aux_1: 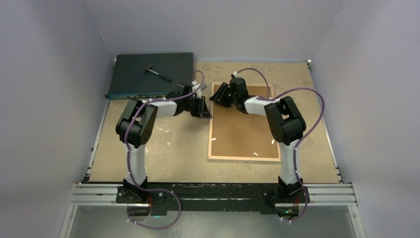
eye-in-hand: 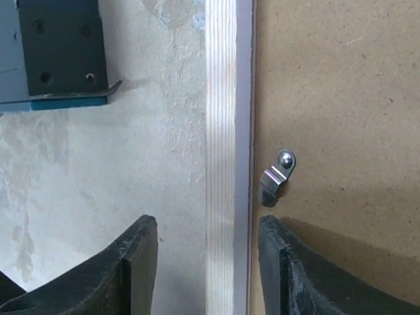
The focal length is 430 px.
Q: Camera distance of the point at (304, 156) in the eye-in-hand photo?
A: 14.1 centimetres.
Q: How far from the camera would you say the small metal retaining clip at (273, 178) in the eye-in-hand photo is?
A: 14.8 centimetres.
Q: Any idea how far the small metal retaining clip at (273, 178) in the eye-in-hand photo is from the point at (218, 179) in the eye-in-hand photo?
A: 2.2 centimetres.
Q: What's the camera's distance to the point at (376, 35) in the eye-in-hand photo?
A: 12.0 centimetres.
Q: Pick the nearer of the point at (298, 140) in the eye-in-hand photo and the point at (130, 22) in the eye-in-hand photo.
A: The point at (298, 140) in the eye-in-hand photo.
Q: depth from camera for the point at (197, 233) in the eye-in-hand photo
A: 19.7 centimetres.
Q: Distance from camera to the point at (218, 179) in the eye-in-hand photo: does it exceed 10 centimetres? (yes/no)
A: Yes.
